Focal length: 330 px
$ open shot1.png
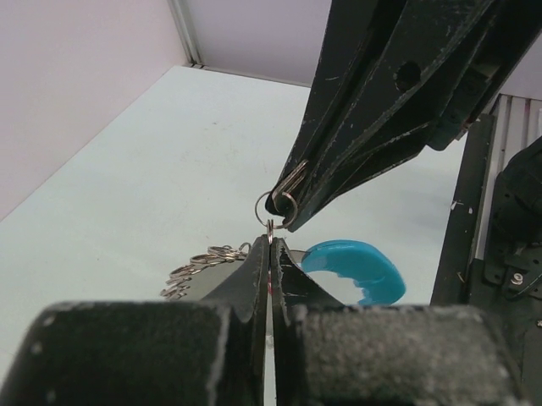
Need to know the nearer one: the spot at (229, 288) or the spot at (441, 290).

The spot at (229, 288) is closest.

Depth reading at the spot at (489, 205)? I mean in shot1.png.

That's 48.1 cm.

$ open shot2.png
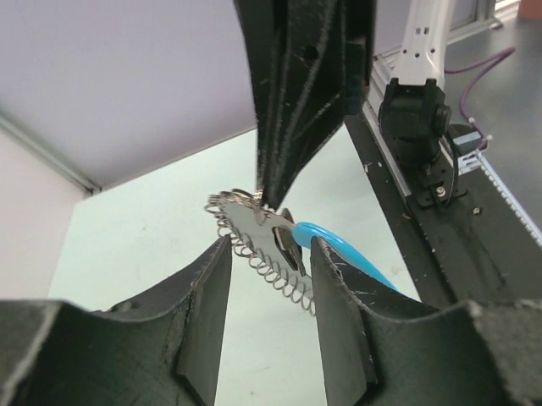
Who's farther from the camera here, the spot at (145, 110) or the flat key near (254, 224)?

Looks like the spot at (145, 110).

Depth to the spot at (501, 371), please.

3.1 cm.

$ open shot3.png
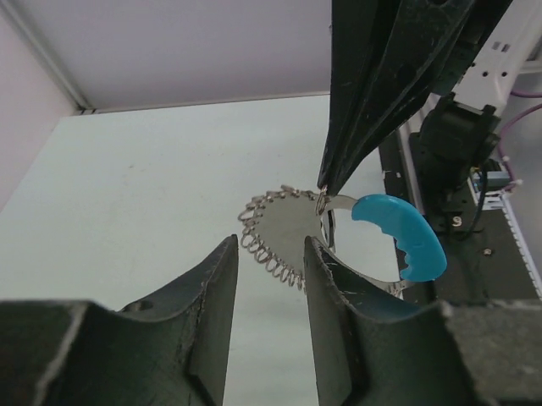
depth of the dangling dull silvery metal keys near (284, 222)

Around 20.1 cm.

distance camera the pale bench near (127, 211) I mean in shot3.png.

57.7 cm.

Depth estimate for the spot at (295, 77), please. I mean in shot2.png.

16.8 cm, roughly.

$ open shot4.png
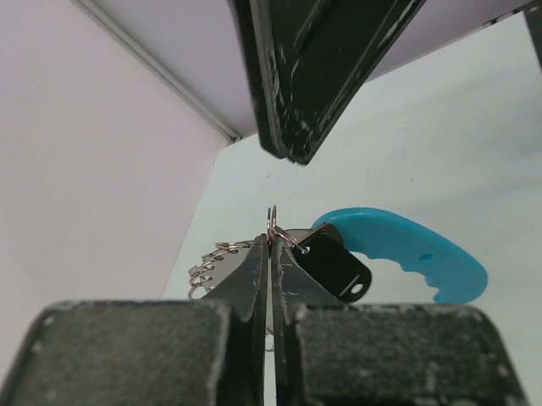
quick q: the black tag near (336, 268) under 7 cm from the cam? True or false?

false

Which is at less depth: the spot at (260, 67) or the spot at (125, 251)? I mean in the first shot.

The spot at (125, 251), it seems.

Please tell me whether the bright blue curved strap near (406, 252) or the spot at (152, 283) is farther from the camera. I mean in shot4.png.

It would be the spot at (152, 283).

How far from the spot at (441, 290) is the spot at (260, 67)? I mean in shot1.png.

Best guess: 66.3 cm.

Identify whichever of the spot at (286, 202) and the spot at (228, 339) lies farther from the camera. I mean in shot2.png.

The spot at (286, 202) is further.

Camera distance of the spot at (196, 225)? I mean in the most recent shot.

Its depth is about 77.5 cm.

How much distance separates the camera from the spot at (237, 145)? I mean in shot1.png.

Roughly 63.4 cm.

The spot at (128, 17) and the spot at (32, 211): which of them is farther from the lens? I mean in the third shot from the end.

The spot at (32, 211) sits farther back.

